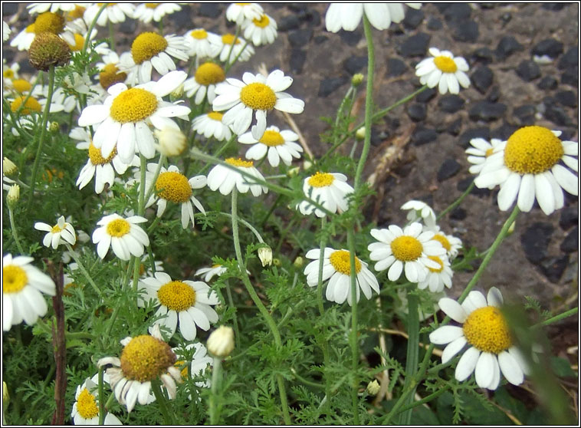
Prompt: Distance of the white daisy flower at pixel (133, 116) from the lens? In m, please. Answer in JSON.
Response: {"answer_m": 0.238}

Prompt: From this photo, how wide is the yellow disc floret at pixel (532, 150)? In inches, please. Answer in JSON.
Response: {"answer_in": 0.6}

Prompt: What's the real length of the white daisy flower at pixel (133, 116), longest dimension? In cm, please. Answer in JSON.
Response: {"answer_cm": 3.1}

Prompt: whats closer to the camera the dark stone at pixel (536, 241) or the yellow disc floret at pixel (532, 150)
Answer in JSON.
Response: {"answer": "yellow disc floret"}

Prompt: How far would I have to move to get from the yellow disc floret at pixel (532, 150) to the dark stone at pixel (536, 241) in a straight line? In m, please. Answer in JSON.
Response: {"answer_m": 0.147}

